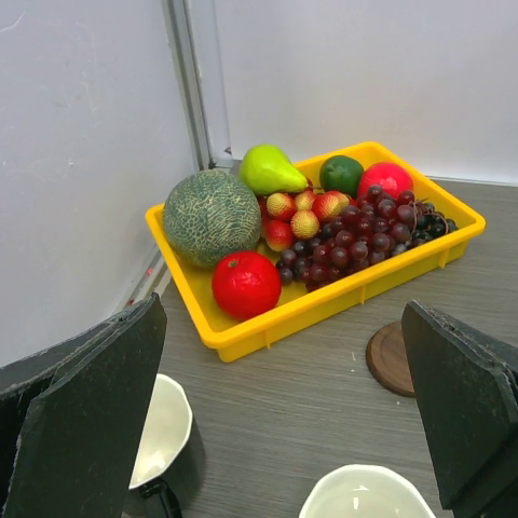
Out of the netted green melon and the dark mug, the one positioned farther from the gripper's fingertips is the netted green melon.
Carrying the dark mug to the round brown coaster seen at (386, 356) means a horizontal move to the right in the frame.
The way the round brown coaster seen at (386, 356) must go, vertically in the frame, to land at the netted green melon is up.
